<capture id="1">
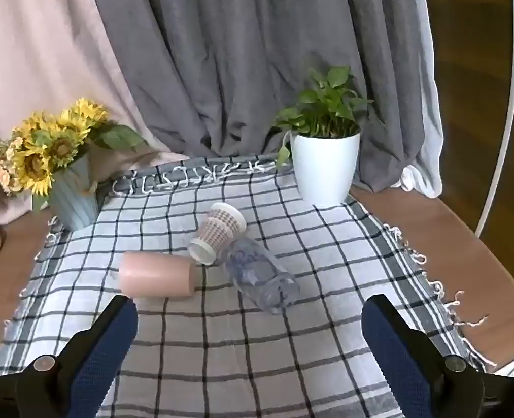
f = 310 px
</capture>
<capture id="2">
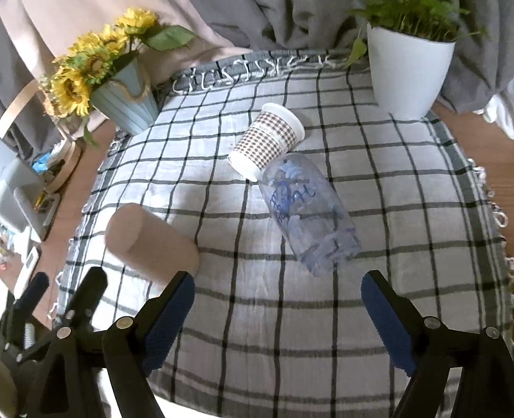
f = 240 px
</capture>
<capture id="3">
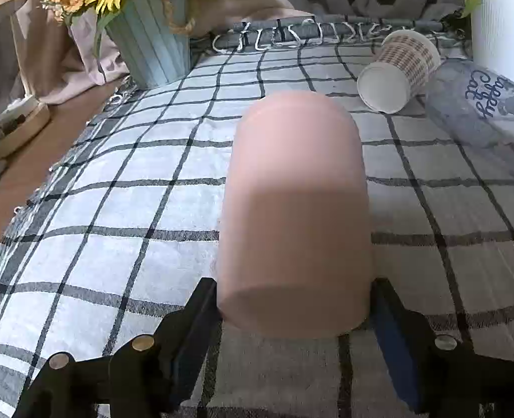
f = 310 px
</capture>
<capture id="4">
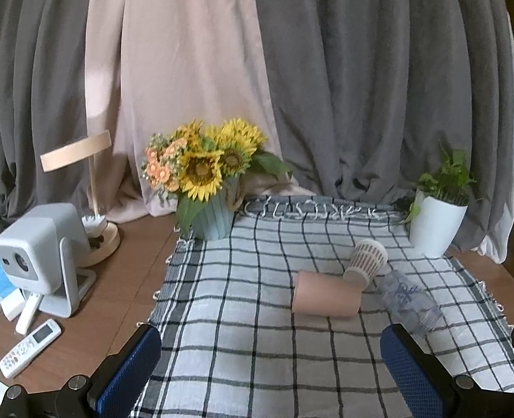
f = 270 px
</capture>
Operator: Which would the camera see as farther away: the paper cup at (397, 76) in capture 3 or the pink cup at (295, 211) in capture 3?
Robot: the paper cup
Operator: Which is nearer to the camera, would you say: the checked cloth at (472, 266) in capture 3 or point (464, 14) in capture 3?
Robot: the checked cloth at (472, 266) in capture 3
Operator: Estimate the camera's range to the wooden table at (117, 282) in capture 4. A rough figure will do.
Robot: 50cm
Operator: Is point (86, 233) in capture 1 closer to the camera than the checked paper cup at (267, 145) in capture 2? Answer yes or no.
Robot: no
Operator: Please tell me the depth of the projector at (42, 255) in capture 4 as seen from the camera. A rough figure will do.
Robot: 34cm
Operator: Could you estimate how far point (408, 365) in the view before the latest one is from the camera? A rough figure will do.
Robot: 7cm
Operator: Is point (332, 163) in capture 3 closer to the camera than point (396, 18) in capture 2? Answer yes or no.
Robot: yes
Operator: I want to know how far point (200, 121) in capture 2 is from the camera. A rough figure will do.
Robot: 44cm
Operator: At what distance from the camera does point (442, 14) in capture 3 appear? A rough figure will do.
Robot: 42cm
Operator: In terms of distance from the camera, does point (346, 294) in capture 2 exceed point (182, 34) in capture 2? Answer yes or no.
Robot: no
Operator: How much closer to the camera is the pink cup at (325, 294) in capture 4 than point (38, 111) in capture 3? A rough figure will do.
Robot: 6cm
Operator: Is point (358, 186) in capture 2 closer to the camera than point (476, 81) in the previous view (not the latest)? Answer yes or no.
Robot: no
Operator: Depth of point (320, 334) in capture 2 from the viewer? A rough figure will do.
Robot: 21cm
